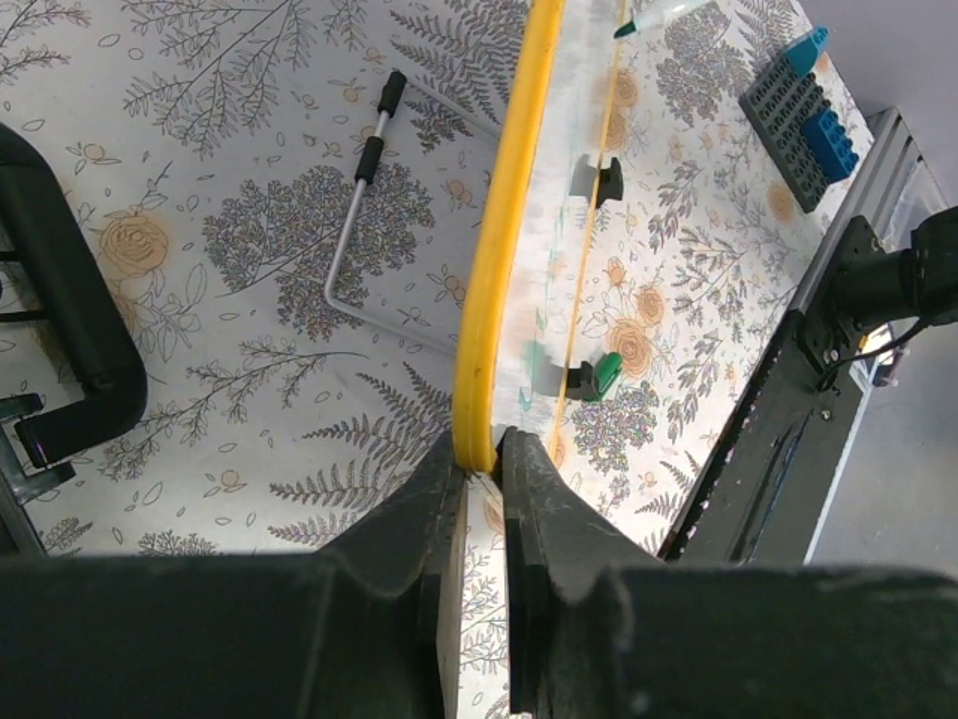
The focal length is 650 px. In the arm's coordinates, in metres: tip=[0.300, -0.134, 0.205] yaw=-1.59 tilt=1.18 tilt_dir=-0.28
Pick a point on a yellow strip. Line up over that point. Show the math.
Yellow strip: at (469, 427)
Spot straight below the gripper: (278, 484)
Gap right in the picture ≈ -0.022 m (as if seen from straight overhead; perspective puts the point's pixel right of the landing spot)
Gap up in the picture ≈ 0.000 m
Picture right, in the arm's axes = (cos(yaw), sin(yaw)) = (cos(-1.59), sin(-1.59)) = (-0.019, -1.000)
Picture up, in the arm's axes = (-sin(yaw), cos(yaw)) = (1.000, -0.019)
Move = gap right * picture right + gap up * picture up = -0.022 * (-0.019, -1.000) + 0.000 * (1.000, -0.019) = (0.000, 0.022) m
Target = tip + move = (0.300, -0.134) + (0.000, 0.022) = (0.300, -0.112) m
Distance to move = sqrt(0.000^2 + 0.022^2) = 0.022 m
Lined up to begin with (within 0.02 m)? 0.022 >= 0.02, so no
